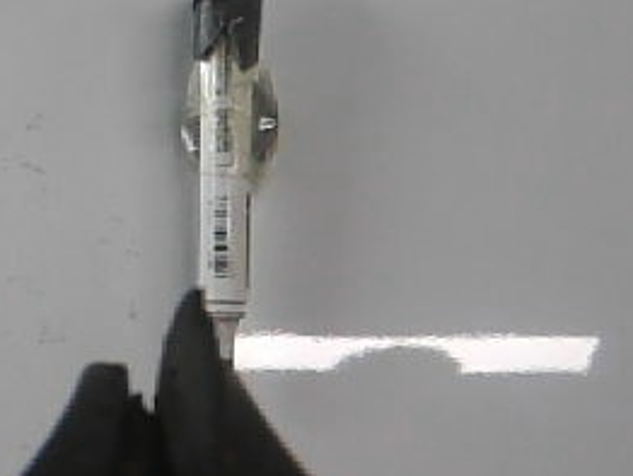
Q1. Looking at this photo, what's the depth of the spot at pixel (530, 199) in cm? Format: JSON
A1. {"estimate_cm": 37.5}

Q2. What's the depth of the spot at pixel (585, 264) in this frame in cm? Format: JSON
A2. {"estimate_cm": 37.4}

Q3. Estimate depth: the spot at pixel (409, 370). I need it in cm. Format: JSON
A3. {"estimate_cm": 36.0}

